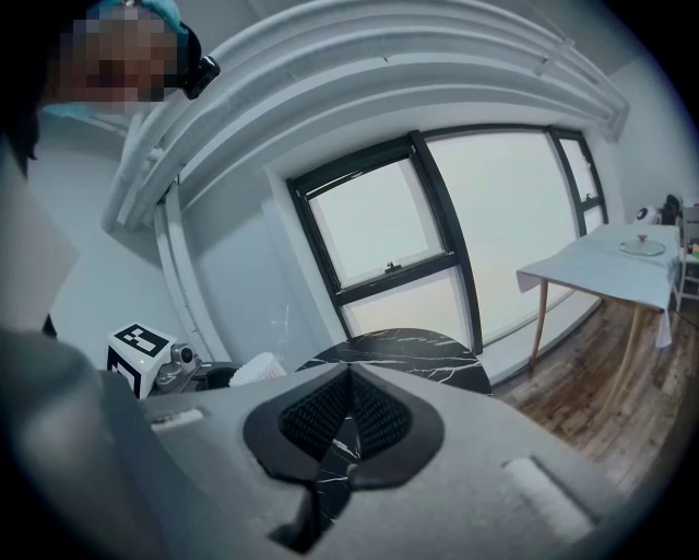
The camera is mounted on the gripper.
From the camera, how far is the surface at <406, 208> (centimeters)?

104.9 centimeters

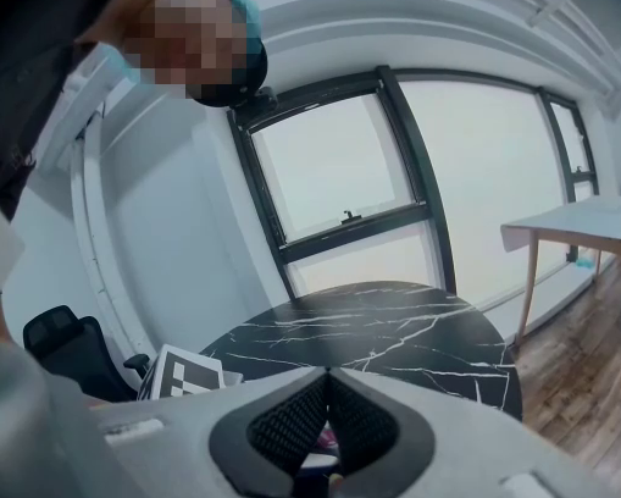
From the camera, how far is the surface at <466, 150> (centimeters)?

89.6 centimeters

